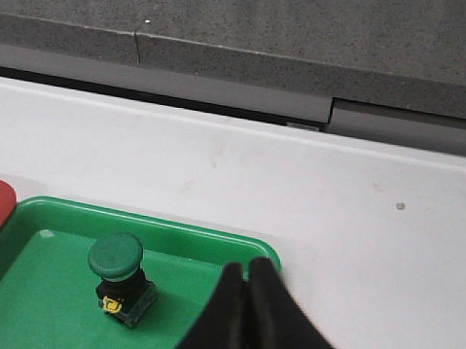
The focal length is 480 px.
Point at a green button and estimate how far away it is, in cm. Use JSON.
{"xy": [115, 256], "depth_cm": 34.0}
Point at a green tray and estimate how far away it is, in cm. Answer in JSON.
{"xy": [37, 347], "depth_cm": 37.0}
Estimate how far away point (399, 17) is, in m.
0.567
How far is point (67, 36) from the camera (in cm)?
54.3
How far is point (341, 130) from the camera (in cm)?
56.8
